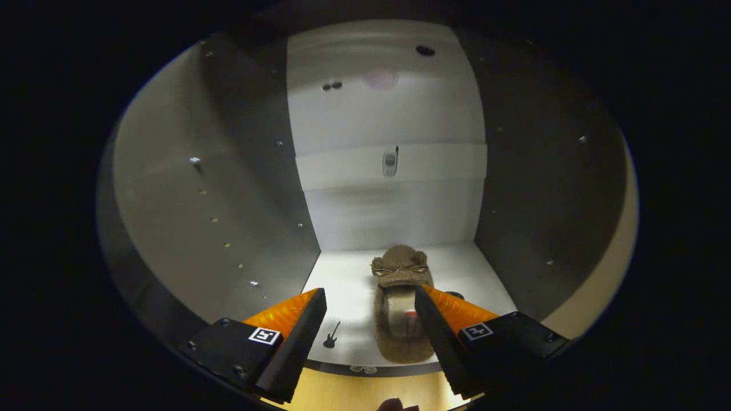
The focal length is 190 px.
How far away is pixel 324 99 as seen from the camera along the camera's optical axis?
0.256 meters

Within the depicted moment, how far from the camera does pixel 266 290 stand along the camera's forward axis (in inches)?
8.04

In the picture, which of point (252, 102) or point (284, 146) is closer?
point (252, 102)

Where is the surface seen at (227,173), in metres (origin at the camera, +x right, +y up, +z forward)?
(-0.157, 0.049, 0.158)

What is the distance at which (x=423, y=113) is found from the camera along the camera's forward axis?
0.848 ft

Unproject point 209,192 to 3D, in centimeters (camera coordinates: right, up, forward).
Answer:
(-15.8, 2.4, 13.3)

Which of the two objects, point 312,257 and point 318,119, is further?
point 312,257

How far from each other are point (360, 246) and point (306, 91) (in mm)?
375

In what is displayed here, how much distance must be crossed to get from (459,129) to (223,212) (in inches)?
14.32

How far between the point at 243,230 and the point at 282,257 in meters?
0.096

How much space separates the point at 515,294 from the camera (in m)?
0.194

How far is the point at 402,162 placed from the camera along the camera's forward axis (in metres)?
0.305

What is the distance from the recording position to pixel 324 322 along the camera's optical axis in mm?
231

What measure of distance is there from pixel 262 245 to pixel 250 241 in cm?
2.4

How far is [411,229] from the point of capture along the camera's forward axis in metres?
0.372

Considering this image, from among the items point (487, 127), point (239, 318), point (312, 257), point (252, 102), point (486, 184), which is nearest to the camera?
point (239, 318)

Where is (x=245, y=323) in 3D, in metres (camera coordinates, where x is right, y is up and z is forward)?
(-0.068, -0.070, 0.067)

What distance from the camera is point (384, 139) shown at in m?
0.288

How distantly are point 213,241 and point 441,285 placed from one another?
1.069 feet

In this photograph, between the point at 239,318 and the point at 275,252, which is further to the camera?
the point at 275,252

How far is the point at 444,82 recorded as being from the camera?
0.727 feet

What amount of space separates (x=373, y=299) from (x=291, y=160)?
1.000 feet

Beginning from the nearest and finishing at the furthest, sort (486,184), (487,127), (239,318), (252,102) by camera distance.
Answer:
(239,318) < (252,102) < (487,127) < (486,184)
